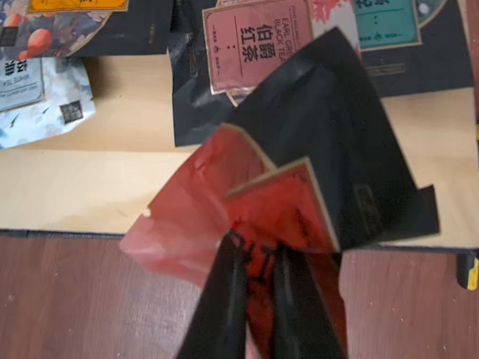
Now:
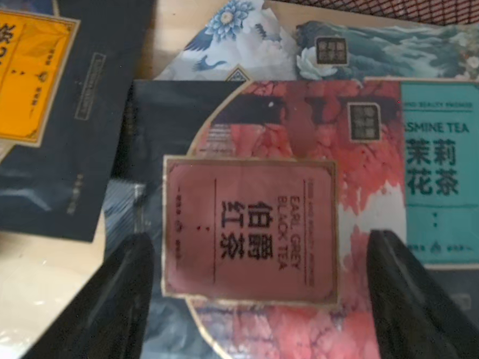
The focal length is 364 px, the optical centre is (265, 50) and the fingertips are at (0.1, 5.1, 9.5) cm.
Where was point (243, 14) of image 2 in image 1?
out of view
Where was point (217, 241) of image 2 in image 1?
[240, 52]
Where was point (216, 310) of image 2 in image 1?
[244, 95]
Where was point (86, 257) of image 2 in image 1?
[160, 90]
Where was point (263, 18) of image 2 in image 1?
out of view
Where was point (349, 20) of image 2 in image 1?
out of view
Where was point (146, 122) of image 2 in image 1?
out of view
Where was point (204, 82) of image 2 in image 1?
out of view
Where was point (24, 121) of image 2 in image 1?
out of view
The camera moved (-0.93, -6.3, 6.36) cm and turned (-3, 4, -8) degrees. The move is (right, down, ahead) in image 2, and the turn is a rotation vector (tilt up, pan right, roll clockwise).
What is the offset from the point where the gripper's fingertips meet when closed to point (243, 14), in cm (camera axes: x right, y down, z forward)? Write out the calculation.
In image 1: out of view, so can't triangulate
Depth: about 12.6 cm
Right of the camera = (x - centre x) * depth / focal length = (243 - 265) * 12.6 / 364 = -0.8 cm
Down from the camera = (y - centre y) * depth / focal length = (14 - 50) * 12.6 / 364 = -1.2 cm
Offset = (right, down, depth) - fingertips = (-0.8, -1.2, 12.6) - (0.1, 5.1, 9.5) = (-0.9, -6.3, 3.1) cm
Between the fingers? no
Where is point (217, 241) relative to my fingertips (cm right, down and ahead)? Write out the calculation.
In image 1: (240, 52)
Lens distortion: small
Corrected for the turn = (240, 52) rotated by (3, -4, 8) degrees = (216, 28)
Disparity in y = 28 - 241 = -213 px
Pixels from centre = 28 - 50 = -22 px
Depth = (focal length * move down - pixels from centre * move ahead) / disparity = (364 * (-6.3) - (-22) * 6.36) / (-213) = (-2293.2 - (-139.92)) / (-213) = -2153.28 / (-213) = 10.1 cm
Right of the camera: about -1.3 cm
Down from the camera: about 5.0 cm
Offset = (right, down, depth) - fingertips = (-1.3, 5.0, 10.1) - (0.1, 5.1, 9.5) = (-1.4, -0.1, 0.6) cm
Between the fingers? maybe
